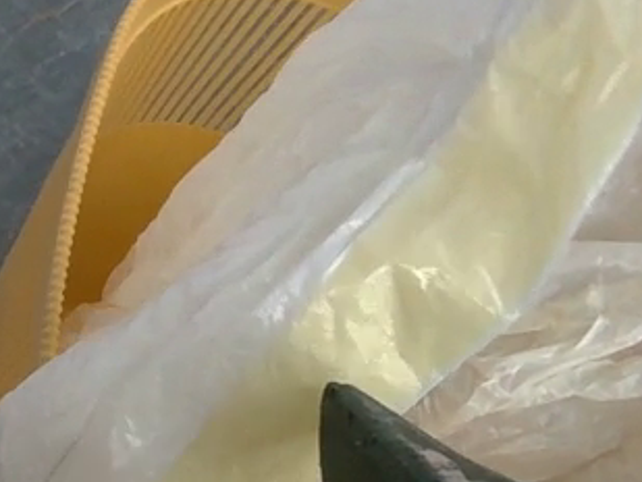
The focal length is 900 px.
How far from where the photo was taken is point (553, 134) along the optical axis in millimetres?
164

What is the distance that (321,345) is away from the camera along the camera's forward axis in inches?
5.77

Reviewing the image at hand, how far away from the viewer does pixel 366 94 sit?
181mm

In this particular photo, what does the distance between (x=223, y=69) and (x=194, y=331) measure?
0.208m

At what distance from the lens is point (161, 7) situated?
27.0 centimetres

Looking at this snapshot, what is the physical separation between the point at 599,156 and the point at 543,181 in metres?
0.011

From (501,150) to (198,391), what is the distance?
2.54 inches

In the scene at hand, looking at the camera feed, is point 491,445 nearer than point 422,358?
No

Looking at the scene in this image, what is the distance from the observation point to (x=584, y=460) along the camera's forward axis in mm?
344

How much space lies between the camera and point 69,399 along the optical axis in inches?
5.79

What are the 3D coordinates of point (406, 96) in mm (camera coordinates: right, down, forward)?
(14, -26, 172)

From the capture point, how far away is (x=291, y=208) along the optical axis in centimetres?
15.8

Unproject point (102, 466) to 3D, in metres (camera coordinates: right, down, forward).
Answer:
(-0.035, 0.036, 0.140)

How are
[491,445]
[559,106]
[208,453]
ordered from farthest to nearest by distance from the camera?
[491,445], [559,106], [208,453]

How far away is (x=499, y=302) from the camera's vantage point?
161 mm

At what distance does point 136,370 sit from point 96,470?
0.057ft

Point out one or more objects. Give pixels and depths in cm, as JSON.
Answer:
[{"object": "bag", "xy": [258, 331], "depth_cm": 14.3}]

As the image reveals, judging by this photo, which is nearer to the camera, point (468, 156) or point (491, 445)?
point (468, 156)
